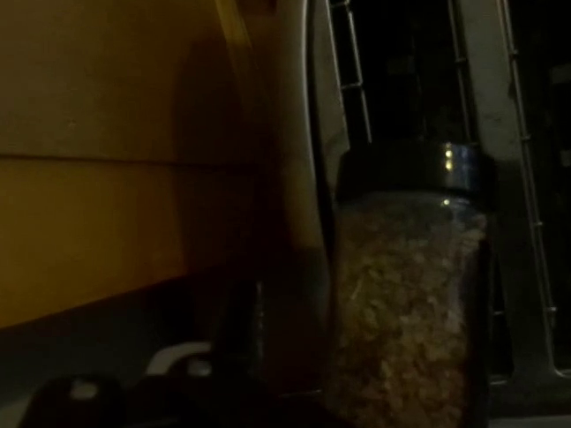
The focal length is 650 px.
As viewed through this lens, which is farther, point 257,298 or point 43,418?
point 257,298

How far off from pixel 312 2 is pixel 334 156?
0.05 metres

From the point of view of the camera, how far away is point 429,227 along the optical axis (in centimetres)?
16.6

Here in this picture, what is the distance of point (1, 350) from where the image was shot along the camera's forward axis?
295mm

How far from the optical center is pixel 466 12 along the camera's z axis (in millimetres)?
190

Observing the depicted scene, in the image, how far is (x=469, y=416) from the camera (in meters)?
0.16

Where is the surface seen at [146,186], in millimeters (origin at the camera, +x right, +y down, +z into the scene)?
(-52, -10, 243)

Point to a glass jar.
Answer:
[407,296]

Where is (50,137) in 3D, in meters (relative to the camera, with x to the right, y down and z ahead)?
(-0.071, -0.023, 0.200)

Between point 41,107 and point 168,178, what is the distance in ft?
0.22

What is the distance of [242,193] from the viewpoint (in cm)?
32.5

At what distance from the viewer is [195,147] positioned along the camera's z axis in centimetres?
28.6

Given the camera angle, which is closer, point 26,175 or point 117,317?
point 26,175

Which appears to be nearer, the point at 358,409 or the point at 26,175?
the point at 358,409

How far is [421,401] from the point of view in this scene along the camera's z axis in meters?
0.15

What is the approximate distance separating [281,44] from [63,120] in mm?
73

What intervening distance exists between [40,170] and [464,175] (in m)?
0.12

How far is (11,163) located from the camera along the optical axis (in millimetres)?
183
